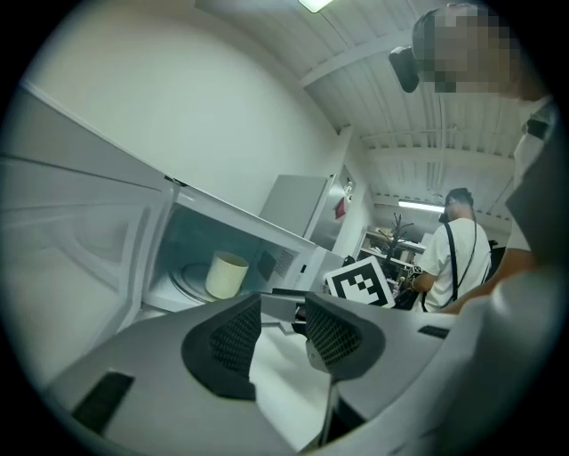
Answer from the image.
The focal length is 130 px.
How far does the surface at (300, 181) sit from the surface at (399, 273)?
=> 2.864 metres
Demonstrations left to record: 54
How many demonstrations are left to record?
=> 54 demonstrations
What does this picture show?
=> A fisheye view past a gripper's dark textured fingers shows an open microwave with a pale cup inside, a black-and-white square marker, and two people in a white room.
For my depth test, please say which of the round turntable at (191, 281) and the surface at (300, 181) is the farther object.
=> the surface at (300, 181)
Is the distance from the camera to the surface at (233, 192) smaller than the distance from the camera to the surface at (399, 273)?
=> yep
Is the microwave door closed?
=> No, the microwave door is open.
